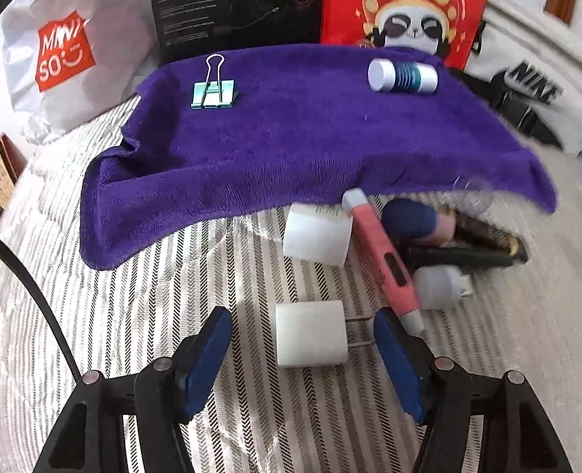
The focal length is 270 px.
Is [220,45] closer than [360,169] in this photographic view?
No

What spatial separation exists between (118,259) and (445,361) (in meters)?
0.167

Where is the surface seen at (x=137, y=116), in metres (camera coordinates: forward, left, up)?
(0.163, 0.119, 0.092)

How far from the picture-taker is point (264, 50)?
0.778 feet

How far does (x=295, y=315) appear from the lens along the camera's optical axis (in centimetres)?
10.0

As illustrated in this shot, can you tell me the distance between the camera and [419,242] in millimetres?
122

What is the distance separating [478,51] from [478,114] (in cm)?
19.2

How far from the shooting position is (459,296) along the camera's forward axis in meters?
0.107

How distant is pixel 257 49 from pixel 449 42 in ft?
0.898

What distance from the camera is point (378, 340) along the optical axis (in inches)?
3.98

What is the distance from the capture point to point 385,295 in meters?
0.127

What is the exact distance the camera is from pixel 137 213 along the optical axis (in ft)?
0.409

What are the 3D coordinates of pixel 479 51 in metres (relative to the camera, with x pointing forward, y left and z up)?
(0.251, -0.284, 0.289)

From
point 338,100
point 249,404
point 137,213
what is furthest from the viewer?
point 338,100

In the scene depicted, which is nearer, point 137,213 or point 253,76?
point 137,213

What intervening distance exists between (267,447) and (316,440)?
0.021 meters

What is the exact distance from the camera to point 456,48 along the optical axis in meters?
0.258

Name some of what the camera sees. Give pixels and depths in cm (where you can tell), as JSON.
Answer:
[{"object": "black stick", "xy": [458, 257], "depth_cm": 11.9}, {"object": "green binder clip", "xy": [214, 93], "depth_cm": 21.0}, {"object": "white MINISO bag", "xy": [66, 56]}, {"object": "white-and-blue tube", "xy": [402, 76], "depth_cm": 22.3}, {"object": "pink pen", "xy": [387, 263], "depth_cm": 11.6}, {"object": "purple towel", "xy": [290, 147], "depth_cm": 18.3}]
